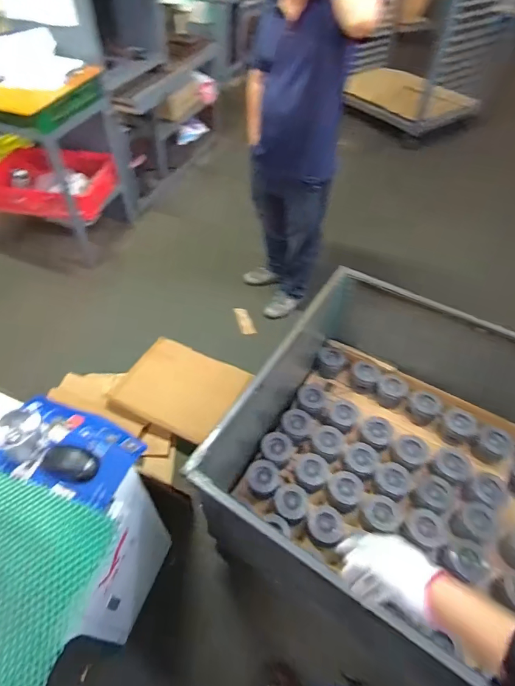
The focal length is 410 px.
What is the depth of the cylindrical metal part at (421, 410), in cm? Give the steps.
Edges: (405, 408), (442, 408)
Real size ≈ 11.7 cm
Size in pixels = 442 - 405 = 37 px
Distance = focal length * real size / size in pixels = 410 * 11.7 / 37 = 129.6 cm
